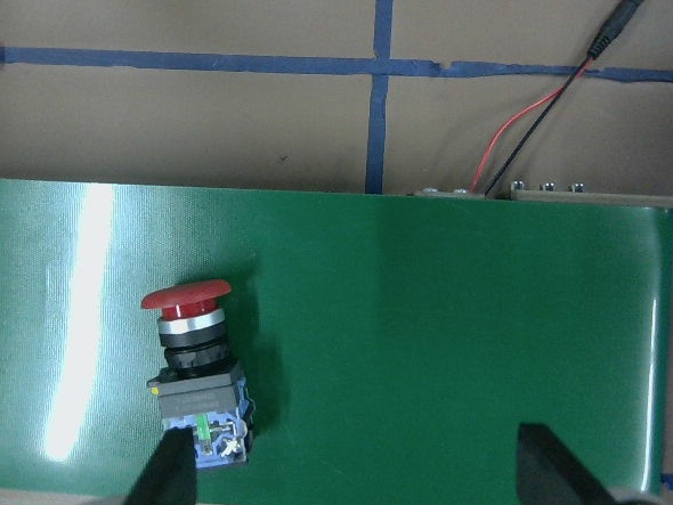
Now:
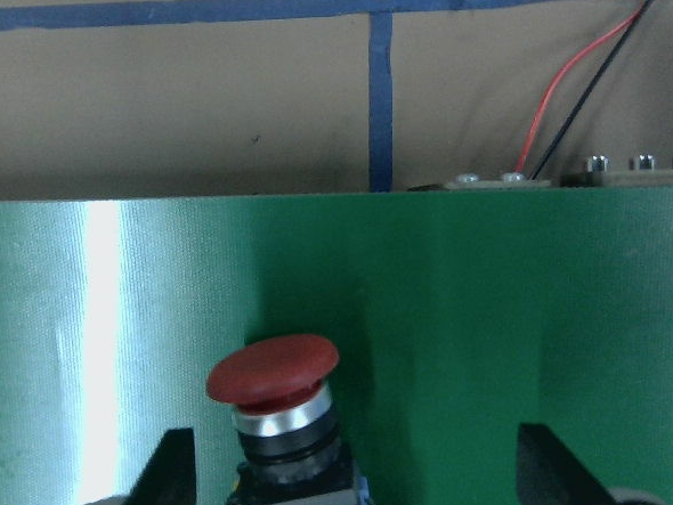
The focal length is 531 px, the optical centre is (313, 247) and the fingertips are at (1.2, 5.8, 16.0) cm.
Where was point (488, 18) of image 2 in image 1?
[457, 84]
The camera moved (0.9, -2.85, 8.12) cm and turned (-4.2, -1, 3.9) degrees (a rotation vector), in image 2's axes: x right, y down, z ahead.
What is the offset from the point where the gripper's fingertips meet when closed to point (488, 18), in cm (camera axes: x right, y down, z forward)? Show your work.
Same point in image 1: (457, 84)
Lens distortion: small
Corrected for the turn = (457, 84) rotated by (4.2, 1, -3.9) degrees = (458, 29)
Shift in x = 458 − 488 = -30 px
Pixels from centre = 458 − 313 = 145 px
Depth = (focal length × move right − pixels from centre × move ahead) ÷ shift = (531 × 0.9 − 145 × 8.12) ÷ (-30) = (477.9 − 1177.4) ÷ (-30) = -699.5 ÷ (-30) = 23.3 cm
Right of the camera = (x − centre x) × depth ÷ focal length = (488 − 313) × 23.3 ÷ 531 = 7.7 cm
Down from the camera = (y − centre y) × depth ÷ focal length = (18 − 247) × 23.3 ÷ 531 = -10.0 cm
Offset = (right, down, depth) − fingertips = (7.7, -10.0, 23.3) − (1.2, 5.8, 16.0) = (6.5, -15.8, 7.3) cm
Between the fingers? no
